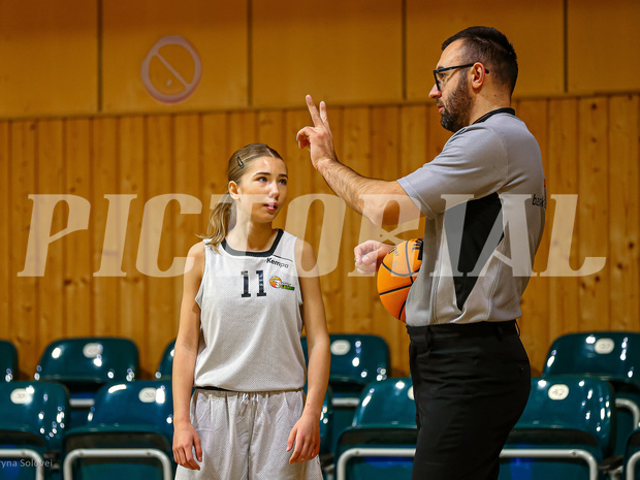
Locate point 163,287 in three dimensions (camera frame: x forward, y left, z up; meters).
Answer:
(14.07, 1.34, -0.41)

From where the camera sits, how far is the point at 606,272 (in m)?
12.7

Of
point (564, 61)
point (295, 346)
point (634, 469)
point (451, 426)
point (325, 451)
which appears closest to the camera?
point (451, 426)

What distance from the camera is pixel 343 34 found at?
44.8 ft

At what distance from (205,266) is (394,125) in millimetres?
7709

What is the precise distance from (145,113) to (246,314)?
872 centimetres

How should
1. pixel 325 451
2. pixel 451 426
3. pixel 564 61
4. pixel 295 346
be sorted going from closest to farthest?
pixel 451 426
pixel 295 346
pixel 325 451
pixel 564 61

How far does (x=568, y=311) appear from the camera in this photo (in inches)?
505

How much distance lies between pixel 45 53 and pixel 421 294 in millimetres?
10223

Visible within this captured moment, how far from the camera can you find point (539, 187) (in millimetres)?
4994

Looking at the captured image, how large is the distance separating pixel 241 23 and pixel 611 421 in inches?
259

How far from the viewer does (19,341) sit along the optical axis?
14382 millimetres

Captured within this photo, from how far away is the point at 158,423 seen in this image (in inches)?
365

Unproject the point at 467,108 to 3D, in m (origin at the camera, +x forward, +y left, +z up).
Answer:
(5.18, -0.46, 0.41)

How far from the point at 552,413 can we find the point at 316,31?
584 centimetres

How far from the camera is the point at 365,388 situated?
9524 mm

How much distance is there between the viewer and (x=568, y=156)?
1288 centimetres

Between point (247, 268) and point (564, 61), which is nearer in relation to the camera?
point (247, 268)

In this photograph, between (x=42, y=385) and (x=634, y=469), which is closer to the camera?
(x=634, y=469)

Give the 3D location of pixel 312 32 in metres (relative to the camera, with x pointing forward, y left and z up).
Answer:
(13.80, 0.07, 1.75)

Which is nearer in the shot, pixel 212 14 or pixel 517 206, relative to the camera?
pixel 517 206

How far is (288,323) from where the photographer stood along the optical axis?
5.81 meters

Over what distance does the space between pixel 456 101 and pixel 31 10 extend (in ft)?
33.1
